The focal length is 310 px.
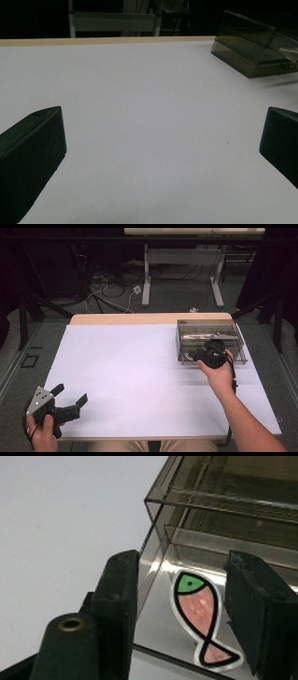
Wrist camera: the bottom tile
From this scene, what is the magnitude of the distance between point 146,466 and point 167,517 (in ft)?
0.614

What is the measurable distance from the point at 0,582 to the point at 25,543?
0.044 metres

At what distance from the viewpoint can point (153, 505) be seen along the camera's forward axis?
0.486ft

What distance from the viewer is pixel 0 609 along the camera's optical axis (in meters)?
0.264

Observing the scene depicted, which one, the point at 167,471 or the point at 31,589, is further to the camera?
the point at 31,589

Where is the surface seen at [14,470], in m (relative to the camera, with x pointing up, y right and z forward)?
(0.118, -0.162, 0.367)

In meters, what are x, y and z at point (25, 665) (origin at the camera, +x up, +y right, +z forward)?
(-0.022, -0.028, 0.072)

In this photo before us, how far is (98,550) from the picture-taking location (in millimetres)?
273

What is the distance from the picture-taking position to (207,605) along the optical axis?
142 millimetres

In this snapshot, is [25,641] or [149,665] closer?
[149,665]

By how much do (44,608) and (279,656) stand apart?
0.215 m

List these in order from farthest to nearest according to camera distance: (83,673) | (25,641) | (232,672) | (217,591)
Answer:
(25,641) → (217,591) → (232,672) → (83,673)

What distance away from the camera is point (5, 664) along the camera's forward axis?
0.775 ft

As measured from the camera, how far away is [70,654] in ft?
0.203

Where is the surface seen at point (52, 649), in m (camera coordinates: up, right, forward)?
(-0.017, -0.020, 0.063)

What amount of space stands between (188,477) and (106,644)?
4.79 inches

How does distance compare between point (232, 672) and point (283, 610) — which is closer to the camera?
point (283, 610)

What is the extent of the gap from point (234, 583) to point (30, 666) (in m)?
0.062

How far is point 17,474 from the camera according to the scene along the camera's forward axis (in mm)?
361

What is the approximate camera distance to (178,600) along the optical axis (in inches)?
5.78

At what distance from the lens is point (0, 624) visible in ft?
0.839

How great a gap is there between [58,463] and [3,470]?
74mm

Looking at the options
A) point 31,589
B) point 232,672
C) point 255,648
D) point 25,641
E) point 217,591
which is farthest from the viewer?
point 31,589
